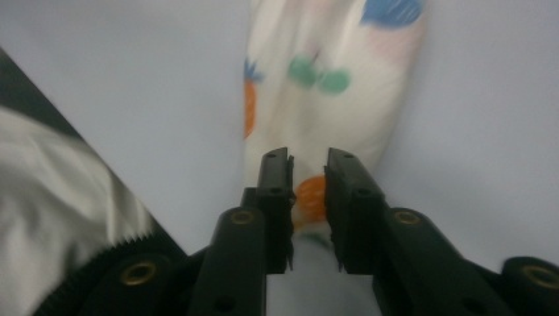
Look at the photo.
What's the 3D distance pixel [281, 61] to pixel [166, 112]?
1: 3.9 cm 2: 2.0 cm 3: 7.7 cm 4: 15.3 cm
3
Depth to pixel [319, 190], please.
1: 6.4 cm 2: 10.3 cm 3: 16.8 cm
2
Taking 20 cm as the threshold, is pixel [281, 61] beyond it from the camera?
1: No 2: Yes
1
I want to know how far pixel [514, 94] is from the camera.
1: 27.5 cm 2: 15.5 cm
2
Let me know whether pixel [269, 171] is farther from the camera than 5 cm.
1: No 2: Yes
2
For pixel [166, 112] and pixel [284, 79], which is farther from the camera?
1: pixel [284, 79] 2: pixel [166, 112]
2
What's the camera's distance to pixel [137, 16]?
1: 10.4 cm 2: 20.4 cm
2
